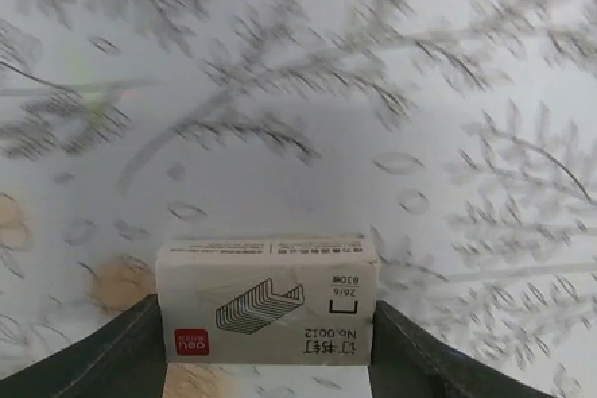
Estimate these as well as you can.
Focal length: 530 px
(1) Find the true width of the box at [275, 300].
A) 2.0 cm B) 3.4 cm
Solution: B)
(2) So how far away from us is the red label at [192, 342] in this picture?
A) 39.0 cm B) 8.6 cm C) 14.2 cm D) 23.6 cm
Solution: C)
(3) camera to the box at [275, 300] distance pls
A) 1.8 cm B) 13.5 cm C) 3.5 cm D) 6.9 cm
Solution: B)
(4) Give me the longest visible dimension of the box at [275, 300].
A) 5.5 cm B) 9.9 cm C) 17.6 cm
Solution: A)
